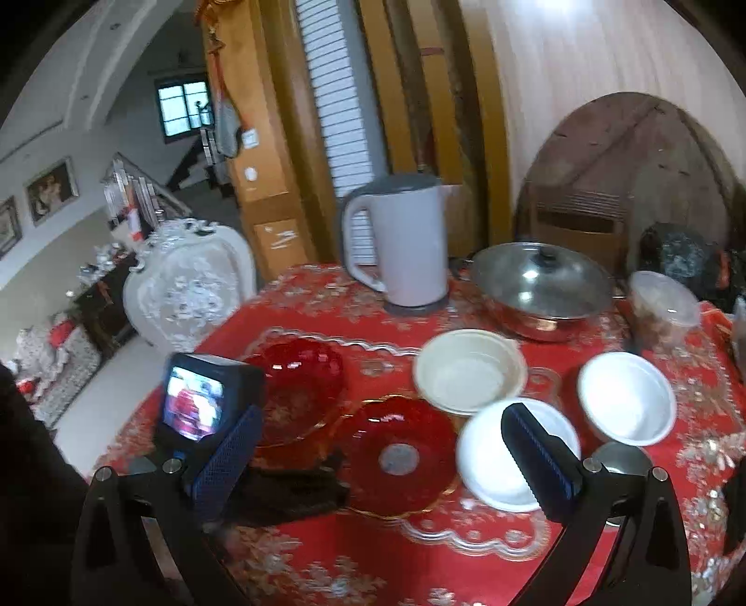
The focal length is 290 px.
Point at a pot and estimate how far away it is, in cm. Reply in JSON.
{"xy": [542, 291], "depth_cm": 50.3}
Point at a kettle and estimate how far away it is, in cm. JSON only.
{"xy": [405, 207], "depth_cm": 42.4}
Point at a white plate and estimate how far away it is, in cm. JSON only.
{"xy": [488, 470], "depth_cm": 26.8}
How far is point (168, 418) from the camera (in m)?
0.145
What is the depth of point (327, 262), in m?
1.286
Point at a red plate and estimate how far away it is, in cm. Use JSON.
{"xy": [397, 444], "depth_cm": 33.3}
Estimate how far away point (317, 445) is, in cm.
33.1
